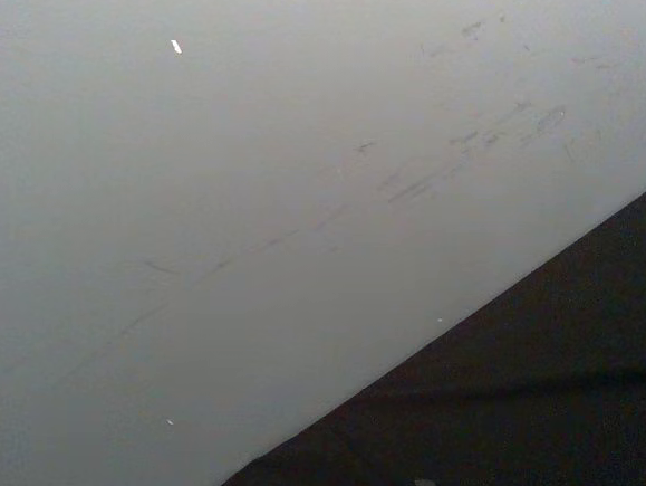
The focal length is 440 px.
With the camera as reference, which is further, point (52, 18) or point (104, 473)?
point (104, 473)

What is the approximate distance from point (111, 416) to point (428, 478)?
242 mm

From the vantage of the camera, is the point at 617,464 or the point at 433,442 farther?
the point at 433,442

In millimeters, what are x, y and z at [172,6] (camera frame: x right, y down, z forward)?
(-115, -180, 326)

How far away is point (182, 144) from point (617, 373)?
0.356 metres

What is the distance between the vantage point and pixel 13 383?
1.040ft

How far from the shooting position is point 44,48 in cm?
30.0

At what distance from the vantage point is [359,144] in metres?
0.396

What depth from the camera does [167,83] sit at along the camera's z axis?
332mm

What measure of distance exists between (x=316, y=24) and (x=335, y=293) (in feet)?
0.773

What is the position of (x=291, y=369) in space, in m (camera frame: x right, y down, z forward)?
(-0.028, 0.113, 0.396)

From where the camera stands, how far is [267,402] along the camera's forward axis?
391 mm

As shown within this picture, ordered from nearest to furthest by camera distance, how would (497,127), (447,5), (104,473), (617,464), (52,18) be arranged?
(617,464) < (52,18) < (104,473) < (447,5) < (497,127)

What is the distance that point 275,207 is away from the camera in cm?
37.4

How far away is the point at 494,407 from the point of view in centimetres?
30.9

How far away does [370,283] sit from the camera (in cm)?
41.7

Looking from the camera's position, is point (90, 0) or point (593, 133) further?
point (593, 133)

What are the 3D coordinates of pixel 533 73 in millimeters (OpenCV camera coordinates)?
(224, -180, 461)

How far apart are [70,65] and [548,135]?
46.1 centimetres

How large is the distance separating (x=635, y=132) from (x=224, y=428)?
0.570 meters

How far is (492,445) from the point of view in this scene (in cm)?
28.7

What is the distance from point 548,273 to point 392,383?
175mm

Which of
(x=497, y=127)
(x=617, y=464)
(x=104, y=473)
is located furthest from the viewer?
(x=497, y=127)
